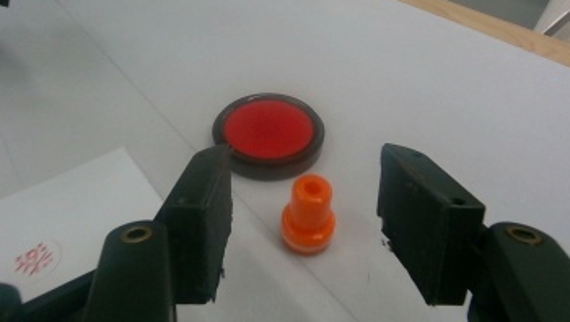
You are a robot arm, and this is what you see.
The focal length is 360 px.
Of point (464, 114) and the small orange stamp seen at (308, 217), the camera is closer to the small orange stamp seen at (308, 217).
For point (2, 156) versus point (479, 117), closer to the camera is point (2, 156).
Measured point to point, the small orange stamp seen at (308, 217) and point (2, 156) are 0.195 meters apart.
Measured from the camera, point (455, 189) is 0.077 meters away.
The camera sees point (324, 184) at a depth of 0.159 meters.
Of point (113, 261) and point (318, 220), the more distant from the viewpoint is point (318, 220).
